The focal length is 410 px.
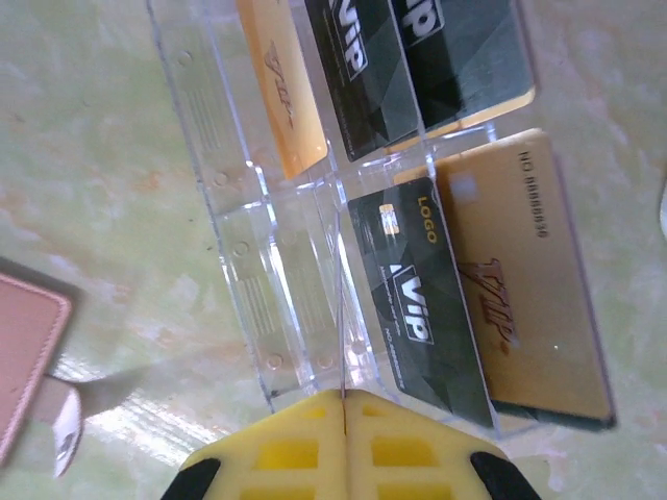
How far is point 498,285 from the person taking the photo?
13.0 cm

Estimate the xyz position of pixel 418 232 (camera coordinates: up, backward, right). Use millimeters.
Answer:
(6, -136, 27)

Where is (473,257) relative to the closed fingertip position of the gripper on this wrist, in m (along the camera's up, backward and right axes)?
(0.034, -0.041, 0.043)

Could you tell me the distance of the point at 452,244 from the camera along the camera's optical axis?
0.455 ft

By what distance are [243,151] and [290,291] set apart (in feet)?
0.250

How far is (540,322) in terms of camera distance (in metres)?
0.123

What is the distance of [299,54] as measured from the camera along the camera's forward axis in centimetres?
13.4

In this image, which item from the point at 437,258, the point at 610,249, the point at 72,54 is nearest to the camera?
the point at 437,258

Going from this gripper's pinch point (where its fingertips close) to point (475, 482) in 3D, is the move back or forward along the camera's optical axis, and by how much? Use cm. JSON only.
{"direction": "back", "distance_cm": 3.7}

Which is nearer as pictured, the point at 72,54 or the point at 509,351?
the point at 509,351

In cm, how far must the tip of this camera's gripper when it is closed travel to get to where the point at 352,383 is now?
13.5

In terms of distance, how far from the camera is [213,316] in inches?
8.25

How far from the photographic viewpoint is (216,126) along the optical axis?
20.5cm

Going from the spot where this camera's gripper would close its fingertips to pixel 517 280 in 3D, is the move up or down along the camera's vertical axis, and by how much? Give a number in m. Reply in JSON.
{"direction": "up", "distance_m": 0.027}

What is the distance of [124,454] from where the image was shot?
0.205 meters

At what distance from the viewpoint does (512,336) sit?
5.16 inches

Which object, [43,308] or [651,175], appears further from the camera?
[651,175]

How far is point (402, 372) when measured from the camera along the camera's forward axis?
171 millimetres

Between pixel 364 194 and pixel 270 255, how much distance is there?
2.86 inches

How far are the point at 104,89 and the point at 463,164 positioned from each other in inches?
6.91

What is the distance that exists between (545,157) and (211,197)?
155 mm

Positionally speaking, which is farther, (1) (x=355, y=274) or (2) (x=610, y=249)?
(2) (x=610, y=249)

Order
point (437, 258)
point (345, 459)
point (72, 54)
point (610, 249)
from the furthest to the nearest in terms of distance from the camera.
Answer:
point (610, 249) > point (72, 54) > point (437, 258) > point (345, 459)

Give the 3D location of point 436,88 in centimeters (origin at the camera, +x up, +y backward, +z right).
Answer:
(5.2, -12.8, 3.2)

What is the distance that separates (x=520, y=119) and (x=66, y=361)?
276mm

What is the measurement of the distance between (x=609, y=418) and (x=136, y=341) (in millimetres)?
200

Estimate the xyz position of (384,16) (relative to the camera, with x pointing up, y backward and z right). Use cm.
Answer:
(7.0, -12.0, 1.4)
